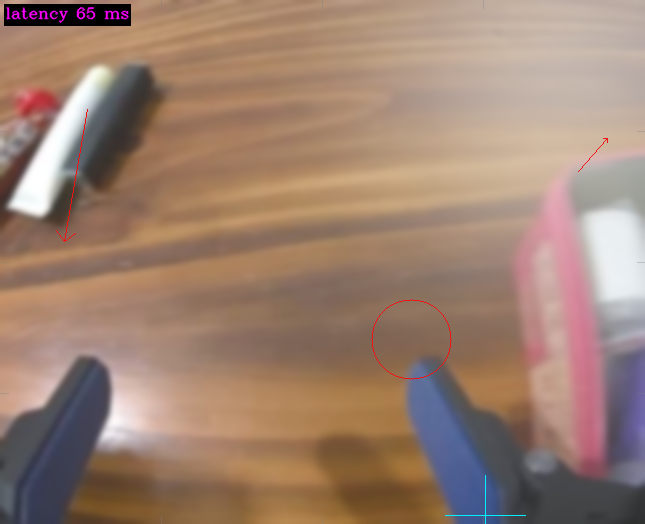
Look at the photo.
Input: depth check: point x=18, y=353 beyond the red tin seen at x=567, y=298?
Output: yes
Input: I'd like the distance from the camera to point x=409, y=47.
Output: The distance between the camera and point x=409, y=47 comes out to 10.4 inches.
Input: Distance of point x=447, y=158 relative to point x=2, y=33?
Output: A string stretched from point x=2, y=33 to point x=447, y=158 would measure 16.0 inches.
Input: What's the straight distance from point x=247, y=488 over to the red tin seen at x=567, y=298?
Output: The distance from point x=247, y=488 to the red tin seen at x=567, y=298 is 5.3 inches.
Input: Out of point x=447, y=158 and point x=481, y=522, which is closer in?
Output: Between point x=481, y=522 and point x=447, y=158, the nearer to the camera turns out to be point x=481, y=522.
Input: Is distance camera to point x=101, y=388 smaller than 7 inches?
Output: yes
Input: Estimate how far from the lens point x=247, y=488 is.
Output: The distance from the camera to point x=247, y=488 is 6.8 inches.
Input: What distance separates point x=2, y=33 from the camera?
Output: From the lens, point x=2, y=33 is about 13.4 inches away.
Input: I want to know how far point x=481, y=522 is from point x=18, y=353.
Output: The real-world distance between point x=481, y=522 and point x=18, y=353 is approximately 8.7 inches.
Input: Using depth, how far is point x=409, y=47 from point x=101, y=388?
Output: From point x=409, y=47 to point x=101, y=388 it is 9.7 inches.
